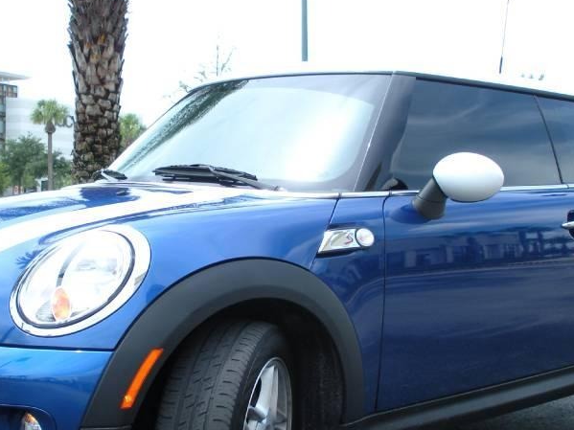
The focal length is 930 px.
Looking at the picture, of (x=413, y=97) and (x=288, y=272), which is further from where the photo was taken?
(x=413, y=97)

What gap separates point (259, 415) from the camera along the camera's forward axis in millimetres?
2770

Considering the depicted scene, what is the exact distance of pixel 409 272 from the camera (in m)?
3.15

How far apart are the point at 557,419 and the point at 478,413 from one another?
63.3 inches

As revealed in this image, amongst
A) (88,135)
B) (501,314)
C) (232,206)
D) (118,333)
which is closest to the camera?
(118,333)

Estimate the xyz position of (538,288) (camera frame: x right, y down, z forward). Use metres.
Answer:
(0.97, 0.29, 3.65)

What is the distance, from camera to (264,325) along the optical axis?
2.77 meters

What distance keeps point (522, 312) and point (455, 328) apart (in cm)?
41

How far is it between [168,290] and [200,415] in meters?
0.35

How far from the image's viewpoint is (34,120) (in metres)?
79.2

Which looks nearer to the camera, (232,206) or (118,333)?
(118,333)

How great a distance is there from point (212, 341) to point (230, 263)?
23 cm

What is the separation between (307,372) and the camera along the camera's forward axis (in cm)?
300

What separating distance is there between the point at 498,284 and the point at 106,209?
1.50m

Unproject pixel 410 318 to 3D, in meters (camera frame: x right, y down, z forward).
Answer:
(0.42, 0.35, 3.16)

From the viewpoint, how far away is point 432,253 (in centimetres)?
324

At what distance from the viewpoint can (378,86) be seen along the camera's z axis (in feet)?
11.4

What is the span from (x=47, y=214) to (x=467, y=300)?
150 centimetres

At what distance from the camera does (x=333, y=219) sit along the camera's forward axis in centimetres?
300

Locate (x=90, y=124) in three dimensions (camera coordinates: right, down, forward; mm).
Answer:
(-1955, -897, 9220)

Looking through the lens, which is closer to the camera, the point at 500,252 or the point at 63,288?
the point at 63,288

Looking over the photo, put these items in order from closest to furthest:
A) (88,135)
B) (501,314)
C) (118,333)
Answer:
(118,333), (501,314), (88,135)

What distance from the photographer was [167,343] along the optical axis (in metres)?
2.46
